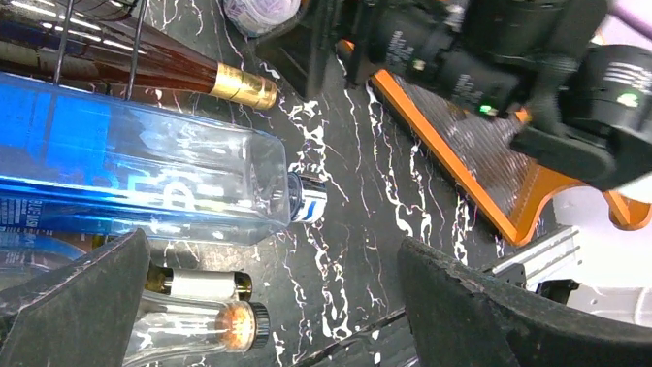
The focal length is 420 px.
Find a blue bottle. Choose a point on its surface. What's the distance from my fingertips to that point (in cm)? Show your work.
Where the fingertips would meet: pixel (269, 237), depth ≈ 14.9 cm
Blue bottle: pixel (7, 150), depth ≈ 18.1 cm
Ahead = object depth - fingertip depth = 18.1 - 14.9 = 3.2 cm
Right of the fingertips ≈ -11.5 cm
Down from the fingertips ≈ -3.4 cm
Distance = √(ahead² + right² + down²) = √(3.2² + (-11.5)² + (-3.4)²) = 12.4 cm
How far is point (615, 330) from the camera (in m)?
0.06
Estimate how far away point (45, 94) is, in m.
0.20
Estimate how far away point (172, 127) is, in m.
0.23
